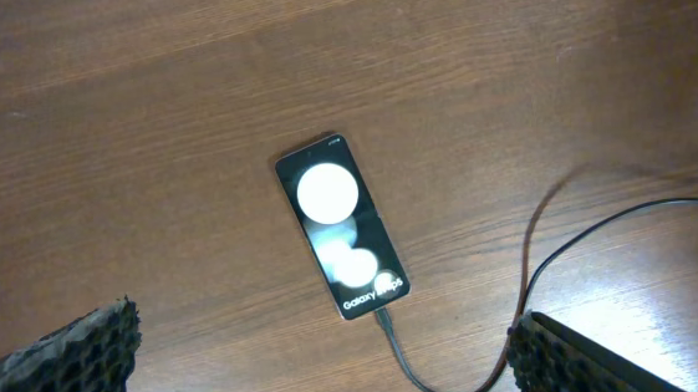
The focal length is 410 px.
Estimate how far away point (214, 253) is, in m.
0.385
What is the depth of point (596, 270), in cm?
38.8
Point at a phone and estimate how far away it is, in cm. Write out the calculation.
Pixel: (320, 176)
Endpoints: (306, 146), (379, 308)
Apparent span = √((379 − 306)² + (308 − 146)²) = 178 px
Real span ≈ 16.7 cm
Depth = focal length × real span / apparent span = 410 × 16.7 / 178 = 38.5 cm
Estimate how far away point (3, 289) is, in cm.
38.3
